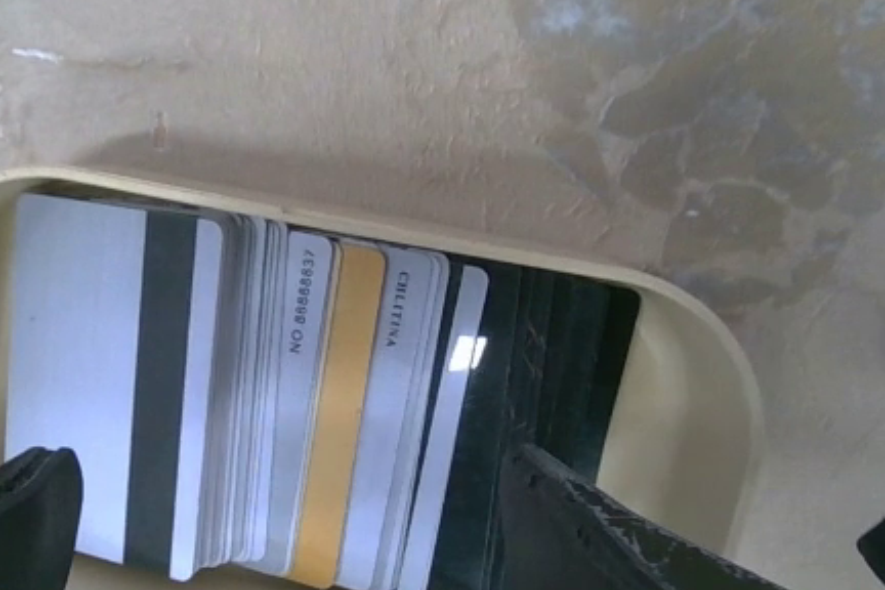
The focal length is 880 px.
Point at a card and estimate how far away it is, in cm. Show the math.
Position in the image: (359, 283)
Endpoints: (310, 583), (365, 246)
Apparent size = sqrt((365 - 310)^2 + (583 - 246)^2) = 341 px
True size ≈ 8.4 cm
Distance = focal length * true size / apparent size = 880 * 8.4 / 341 = 21.7 cm
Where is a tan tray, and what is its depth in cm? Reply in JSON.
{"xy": [685, 423], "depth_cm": 22.0}
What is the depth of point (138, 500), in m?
0.208
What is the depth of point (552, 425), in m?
0.204
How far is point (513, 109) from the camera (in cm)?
21.4
